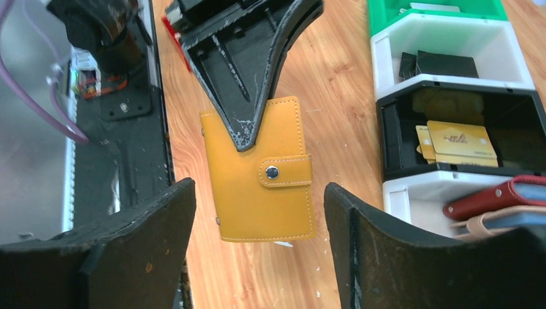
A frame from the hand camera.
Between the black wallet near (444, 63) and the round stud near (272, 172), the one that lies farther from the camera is the black wallet.
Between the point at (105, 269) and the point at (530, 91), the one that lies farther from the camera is the point at (530, 91).
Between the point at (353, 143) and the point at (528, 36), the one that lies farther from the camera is the point at (528, 36).
